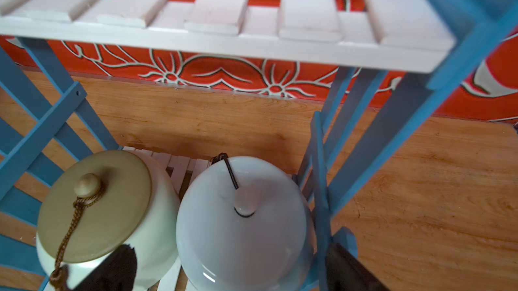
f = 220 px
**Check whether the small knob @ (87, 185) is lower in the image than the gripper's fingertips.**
No.

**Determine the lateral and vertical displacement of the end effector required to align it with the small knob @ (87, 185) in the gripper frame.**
12.0 cm left, 3.4 cm down.

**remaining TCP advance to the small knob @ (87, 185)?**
8.3 cm.

